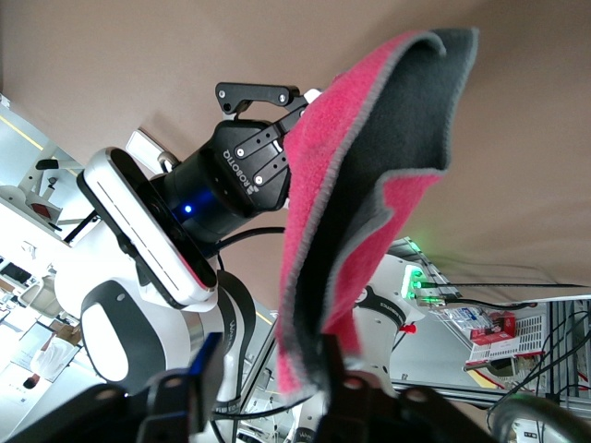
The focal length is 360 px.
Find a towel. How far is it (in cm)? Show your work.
Pixel: (367, 147)
Edge pixels: (278, 343), (423, 31)
Apparent size = sqrt((423 - 278)^2 + (343 - 31)^2) = 344 px
Physical size: about 15.6 cm
Depth = focal length * physical size / apparent size = 360 * 15.6 / 344 = 16.3 cm
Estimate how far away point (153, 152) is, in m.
0.914
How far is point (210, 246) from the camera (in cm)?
30.1
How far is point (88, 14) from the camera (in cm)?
66.4
